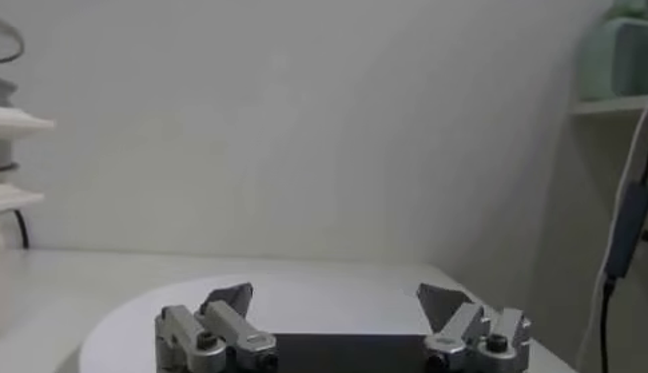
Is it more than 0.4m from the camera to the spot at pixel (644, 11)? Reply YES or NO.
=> YES
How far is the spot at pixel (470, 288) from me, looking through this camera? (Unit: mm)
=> I'd say 765mm.
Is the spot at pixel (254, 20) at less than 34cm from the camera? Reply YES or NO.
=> NO
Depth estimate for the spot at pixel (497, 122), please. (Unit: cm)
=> Approximately 73.6cm.
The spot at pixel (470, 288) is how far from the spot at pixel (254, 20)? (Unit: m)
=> They're about 0.563m apart.
